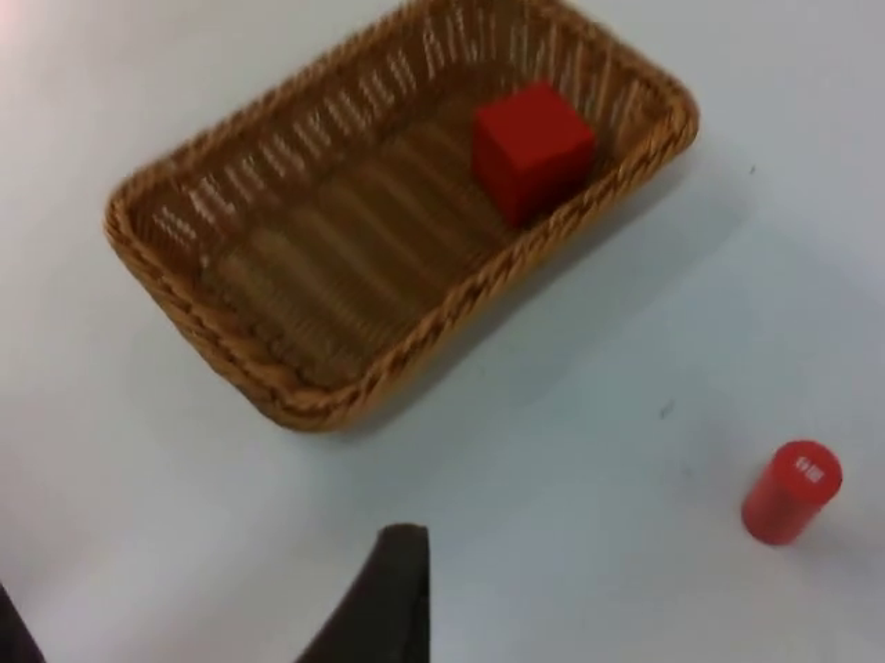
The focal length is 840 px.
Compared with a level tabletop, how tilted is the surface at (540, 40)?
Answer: 73 degrees
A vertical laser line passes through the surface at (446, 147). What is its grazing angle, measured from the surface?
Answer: 90 degrees
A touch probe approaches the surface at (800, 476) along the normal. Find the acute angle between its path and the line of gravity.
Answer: 2 degrees
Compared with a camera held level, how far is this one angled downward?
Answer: 58 degrees
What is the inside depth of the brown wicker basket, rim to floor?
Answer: 5.4 centimetres
